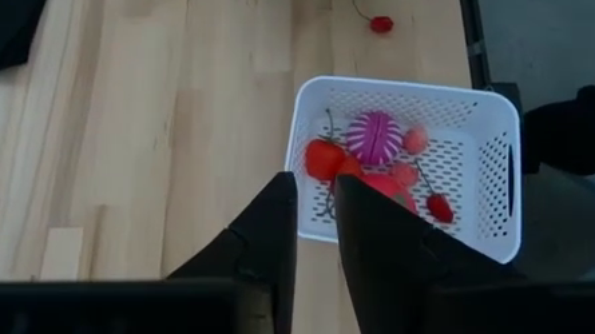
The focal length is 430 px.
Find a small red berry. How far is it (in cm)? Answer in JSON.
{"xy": [440, 210], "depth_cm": 43.1}
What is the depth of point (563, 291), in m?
0.035
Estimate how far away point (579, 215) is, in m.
1.147
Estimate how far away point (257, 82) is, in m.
0.514
